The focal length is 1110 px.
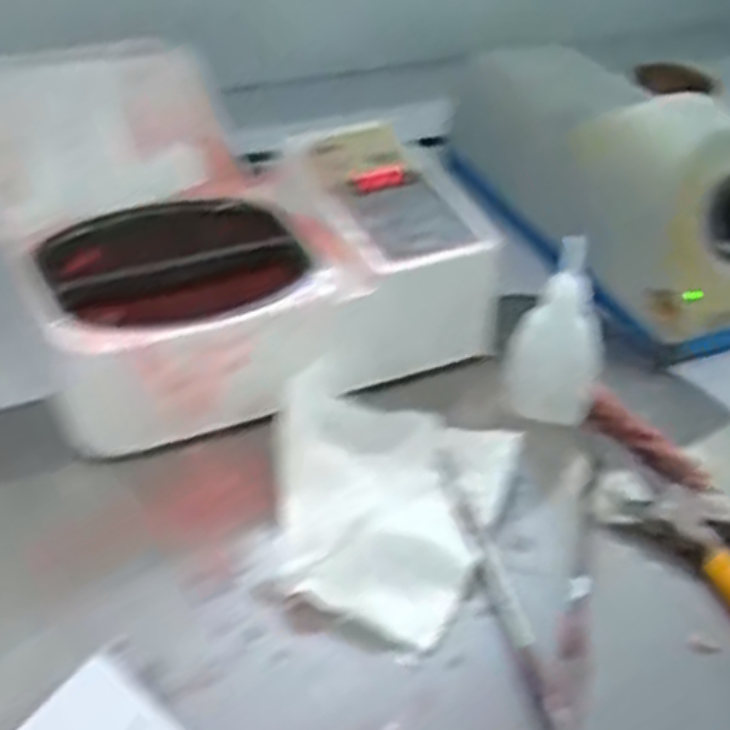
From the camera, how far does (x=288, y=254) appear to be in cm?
48.1

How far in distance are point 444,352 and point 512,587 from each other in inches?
5.39

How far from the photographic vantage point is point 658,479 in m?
0.440

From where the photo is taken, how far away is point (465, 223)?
493 mm

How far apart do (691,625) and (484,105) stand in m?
0.335

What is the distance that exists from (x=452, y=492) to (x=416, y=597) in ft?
0.190

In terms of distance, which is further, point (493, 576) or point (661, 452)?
point (661, 452)

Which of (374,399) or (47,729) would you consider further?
(374,399)

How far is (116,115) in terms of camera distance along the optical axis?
56.2cm

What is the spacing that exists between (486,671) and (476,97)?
363mm

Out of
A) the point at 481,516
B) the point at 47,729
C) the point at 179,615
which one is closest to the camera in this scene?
the point at 47,729

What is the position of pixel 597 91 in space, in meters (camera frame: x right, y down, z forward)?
(0.118, -0.139, 0.571)

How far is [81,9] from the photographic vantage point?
2.442 ft

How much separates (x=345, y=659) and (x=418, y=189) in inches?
8.99

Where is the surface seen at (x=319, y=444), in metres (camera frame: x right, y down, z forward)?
(-0.018, 0.032, 0.441)

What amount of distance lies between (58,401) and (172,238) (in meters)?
0.091

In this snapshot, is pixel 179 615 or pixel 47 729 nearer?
pixel 47 729

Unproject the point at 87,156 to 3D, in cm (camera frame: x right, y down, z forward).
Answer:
(-13.3, -10.0, 54.4)

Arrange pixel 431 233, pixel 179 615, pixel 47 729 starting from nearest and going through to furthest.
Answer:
1. pixel 47 729
2. pixel 179 615
3. pixel 431 233

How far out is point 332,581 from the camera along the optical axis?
0.388 meters

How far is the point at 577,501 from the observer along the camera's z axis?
0.437 m

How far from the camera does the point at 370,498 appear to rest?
1.394 feet

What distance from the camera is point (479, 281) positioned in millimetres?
488
